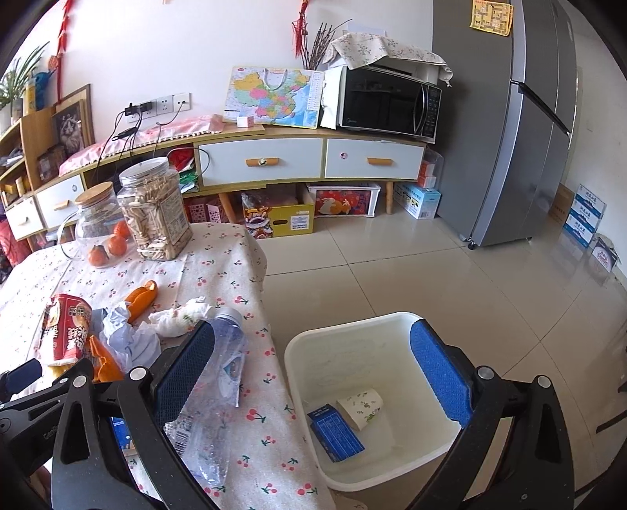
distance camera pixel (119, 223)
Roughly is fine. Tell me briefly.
Pixel (119, 223) lies at roughly 0.32 meters from the camera.

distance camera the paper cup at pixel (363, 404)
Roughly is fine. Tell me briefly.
The paper cup at pixel (363, 404) lies at roughly 0.42 meters from the camera.

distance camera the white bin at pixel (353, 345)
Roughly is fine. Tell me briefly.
The white bin at pixel (353, 345) lies at roughly 0.36 meters from the camera.

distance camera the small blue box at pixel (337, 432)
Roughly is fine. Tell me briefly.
The small blue box at pixel (337, 432) lies at roughly 0.38 meters from the camera.

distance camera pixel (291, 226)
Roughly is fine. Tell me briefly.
Pixel (291, 226) lies at roughly 0.95 meters from the camera.

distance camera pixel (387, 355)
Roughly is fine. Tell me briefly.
Pixel (387, 355) lies at roughly 0.39 meters from the camera.

